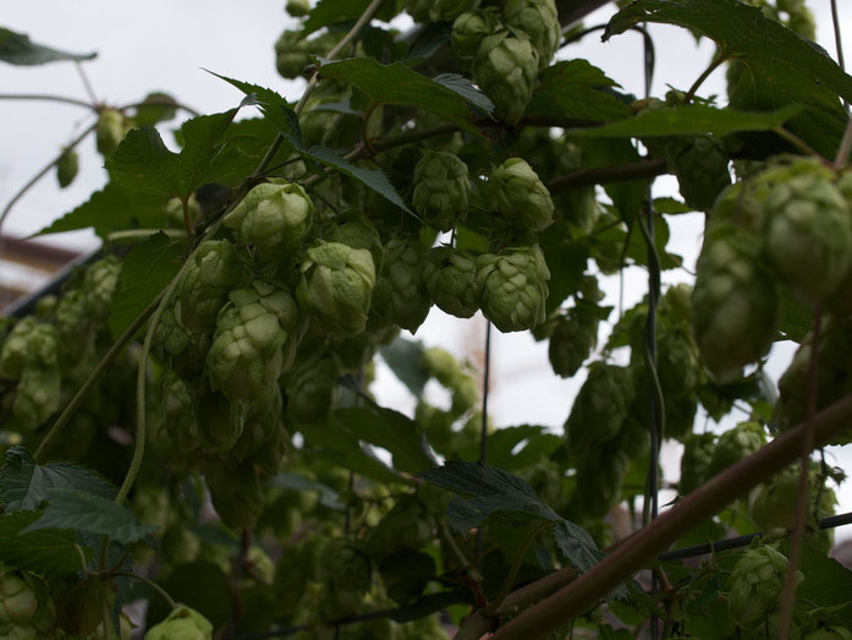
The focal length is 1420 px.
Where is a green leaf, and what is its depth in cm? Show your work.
Position in the image: (690, 121)
Edge pixels: (570, 131), (800, 111)
Span in pixels = √((800 - 570)² + (131 - 111)²) = 231 px
Physical span ≈ 6.8 cm
Depth = focal length × physical span / span in pixels = 1420 × 6.8 / 231 = 41.8 cm
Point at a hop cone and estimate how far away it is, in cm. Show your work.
Position in the image: (732, 302)
Edge pixels: (727, 224), (735, 377)
Span in pixels = √((735 - 727)² + (377 - 224)²) = 153 px
Physical span ≈ 4.1 cm
Depth = focal length × physical span / span in pixels = 1420 × 4.1 / 153 = 38.1 cm
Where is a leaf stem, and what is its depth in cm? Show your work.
Position in the image: (92, 382)
Edge pixels: (33, 458), (158, 296)
Span in pixels = √((158 - 33)² + (458 - 296)²) = 205 px
Physical span ≈ 8.0 cm
Depth = focal length × physical span / span in pixels = 1420 × 8.0 / 205 = 55.4 cm
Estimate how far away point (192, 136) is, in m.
0.582
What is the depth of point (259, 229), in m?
0.500
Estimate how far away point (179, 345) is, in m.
0.539
